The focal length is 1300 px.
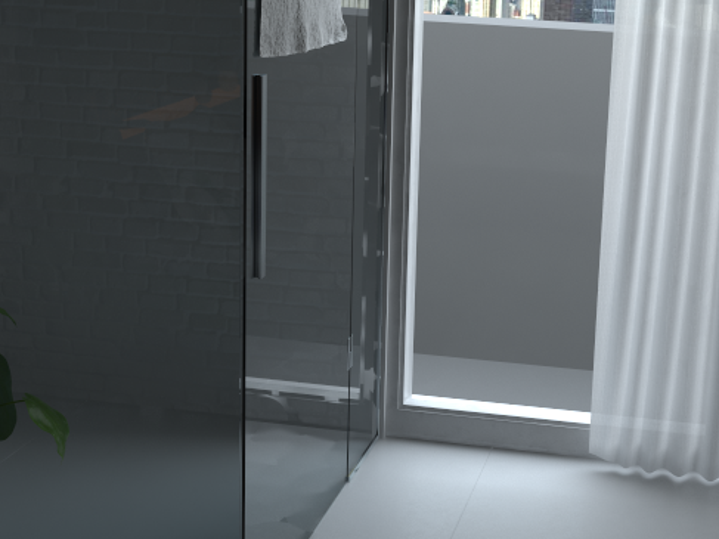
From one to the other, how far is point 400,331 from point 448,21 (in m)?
0.97

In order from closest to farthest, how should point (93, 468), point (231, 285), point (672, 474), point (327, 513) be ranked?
1. point (231, 285)
2. point (93, 468)
3. point (327, 513)
4. point (672, 474)

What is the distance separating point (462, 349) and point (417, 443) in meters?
0.33

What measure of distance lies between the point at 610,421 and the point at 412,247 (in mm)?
803

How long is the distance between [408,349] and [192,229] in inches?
56.2

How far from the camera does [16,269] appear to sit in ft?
9.75

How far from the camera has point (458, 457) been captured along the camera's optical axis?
4.01 metres

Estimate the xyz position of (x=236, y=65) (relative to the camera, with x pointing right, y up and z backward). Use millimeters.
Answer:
(-251, 421, -2712)

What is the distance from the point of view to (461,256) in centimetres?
401

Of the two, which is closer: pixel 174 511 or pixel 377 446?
pixel 174 511

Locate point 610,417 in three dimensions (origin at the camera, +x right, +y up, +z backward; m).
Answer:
(0.75, -0.44, -3.86)

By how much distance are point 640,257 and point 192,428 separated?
148cm

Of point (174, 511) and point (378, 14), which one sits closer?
point (174, 511)

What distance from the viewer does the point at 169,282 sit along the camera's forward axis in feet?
9.45

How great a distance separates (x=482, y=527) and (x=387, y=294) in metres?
0.81

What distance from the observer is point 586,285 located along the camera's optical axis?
12.9 feet

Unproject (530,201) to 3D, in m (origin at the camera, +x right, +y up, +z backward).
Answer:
(0.52, 0.20, -3.90)

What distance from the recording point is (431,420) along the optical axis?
411cm

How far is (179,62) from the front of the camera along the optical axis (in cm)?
274

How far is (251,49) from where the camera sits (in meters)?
2.72

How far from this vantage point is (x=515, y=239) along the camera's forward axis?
3945 mm

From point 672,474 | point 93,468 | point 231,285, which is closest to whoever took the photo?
point 231,285

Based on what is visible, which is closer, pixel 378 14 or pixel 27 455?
pixel 27 455
